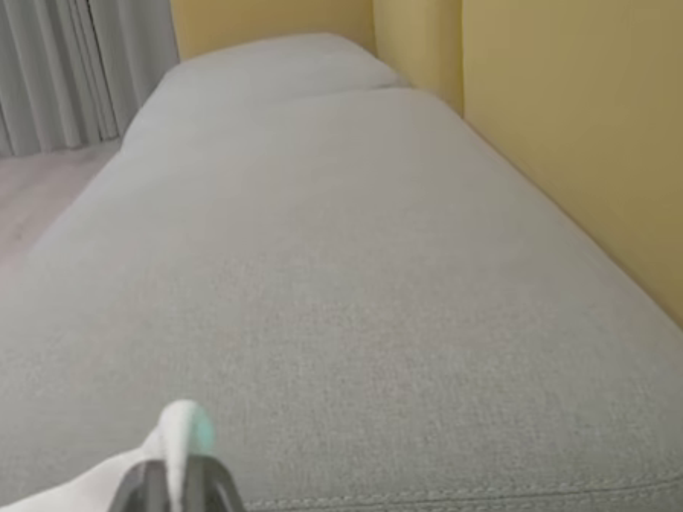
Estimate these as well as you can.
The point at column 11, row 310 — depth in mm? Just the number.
599
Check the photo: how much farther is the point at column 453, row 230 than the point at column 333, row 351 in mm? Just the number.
177
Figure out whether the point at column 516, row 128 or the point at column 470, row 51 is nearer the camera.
point at column 516, row 128
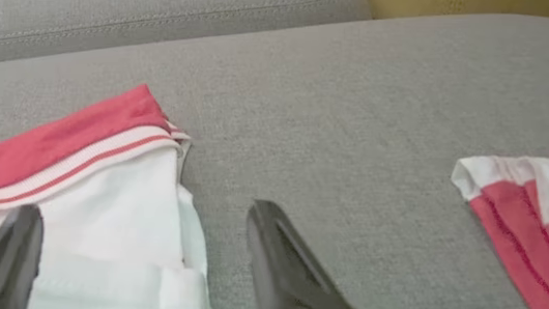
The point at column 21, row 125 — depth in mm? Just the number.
254
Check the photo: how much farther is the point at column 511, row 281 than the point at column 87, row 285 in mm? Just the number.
46
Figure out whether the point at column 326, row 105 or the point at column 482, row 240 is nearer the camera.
point at column 482, row 240
